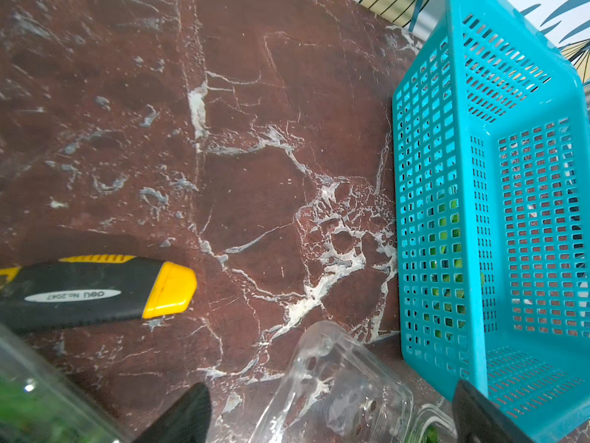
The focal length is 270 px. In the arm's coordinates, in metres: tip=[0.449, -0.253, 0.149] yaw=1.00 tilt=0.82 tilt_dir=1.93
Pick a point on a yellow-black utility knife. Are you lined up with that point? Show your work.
Yellow-black utility knife: pixel (102, 288)
Going straight down, the gripper lands at: (238, 337)
Error right in the image ≈ -0.079 m
Error up in the image ≈ 0.035 m
Image right, in the arm's axes = (cos(yaw), sin(yaw)) = (cos(1.00), sin(1.00)) = (0.540, 0.841)
Image up, in the arm's axes = (-sin(yaw), cos(yaw)) = (-0.841, 0.540)
Move = error right · image right + error up · image up = -0.079 · (0.540, 0.841) + 0.035 · (-0.841, 0.540) = (-0.072, -0.048) m
Goal = tip + move = (0.449, -0.253) + (-0.072, -0.048) = (0.377, -0.301) m
Distance to move = √((-0.072)² + (-0.048)²) = 0.087 m
Lined up (within 0.02 m)? 0.087 ≥ 0.02, so no
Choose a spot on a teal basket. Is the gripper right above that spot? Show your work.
Teal basket: pixel (508, 318)
Going straight down, the gripper lands at: (238, 337)
Error right in the image ≈ 0.358 m
Error up in the image ≈ -0.006 m, after correcting for the viewing angle (in raw pixels, the point is above the landing spot)
Image right, in the arm's axes = (cos(yaw), sin(yaw)) = (cos(1.00), sin(1.00)) = (0.540, 0.841)
Image up, in the arm's axes = (-sin(yaw), cos(yaw)) = (-0.841, 0.540)
Move = error right · image right + error up · image up = 0.358 · (0.540, 0.841) + (-0.006) · (-0.841, 0.540) = (0.198, 0.298) m
Goal = tip + move = (0.449, -0.253) + (0.198, 0.298) = (0.647, 0.045) m
Distance to move = √(0.198² + 0.298²) = 0.358 m
Lined up (within 0.02 m)? 0.358 ≥ 0.02, so no
